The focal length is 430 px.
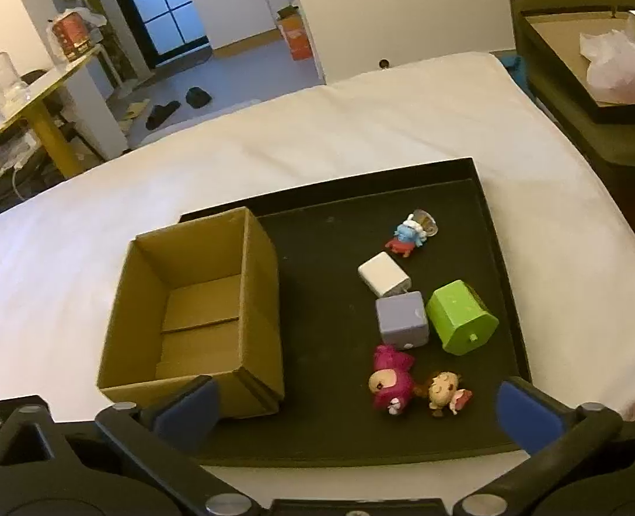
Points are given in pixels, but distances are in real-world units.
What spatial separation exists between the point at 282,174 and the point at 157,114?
74.15 inches

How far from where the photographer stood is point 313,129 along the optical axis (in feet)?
2.455

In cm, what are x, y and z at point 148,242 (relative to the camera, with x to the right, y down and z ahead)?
(-19.5, -1.9, 47.5)

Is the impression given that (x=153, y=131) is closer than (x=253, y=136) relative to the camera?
No

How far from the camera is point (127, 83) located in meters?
3.016

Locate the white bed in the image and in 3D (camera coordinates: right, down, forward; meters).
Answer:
(375, 124), at (0.095, -0.226, 0.702)

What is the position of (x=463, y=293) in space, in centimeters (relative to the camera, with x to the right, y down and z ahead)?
(13.1, 3.2, 37.4)

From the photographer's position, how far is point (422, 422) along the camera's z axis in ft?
1.142

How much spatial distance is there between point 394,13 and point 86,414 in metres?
1.708

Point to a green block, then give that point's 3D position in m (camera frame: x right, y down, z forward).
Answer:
[460,319], at (0.122, 0.053, 0.356)

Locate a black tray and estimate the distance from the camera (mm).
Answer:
(346,433), 362 mm

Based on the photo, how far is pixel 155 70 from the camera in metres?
3.138

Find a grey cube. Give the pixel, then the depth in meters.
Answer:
(401, 320), 0.380 meters

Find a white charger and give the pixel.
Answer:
(384, 274)

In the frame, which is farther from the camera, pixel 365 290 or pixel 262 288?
pixel 365 290

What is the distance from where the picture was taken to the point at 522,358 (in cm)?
34.2

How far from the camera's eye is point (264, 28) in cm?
262.3

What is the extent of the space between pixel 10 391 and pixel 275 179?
1.820ft

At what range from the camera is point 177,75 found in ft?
9.271

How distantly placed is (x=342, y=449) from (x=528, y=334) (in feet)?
0.659

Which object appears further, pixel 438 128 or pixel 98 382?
pixel 438 128

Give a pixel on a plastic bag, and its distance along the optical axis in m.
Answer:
(609, 65), 0.545 m

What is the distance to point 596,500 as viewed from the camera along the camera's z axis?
0.154 feet
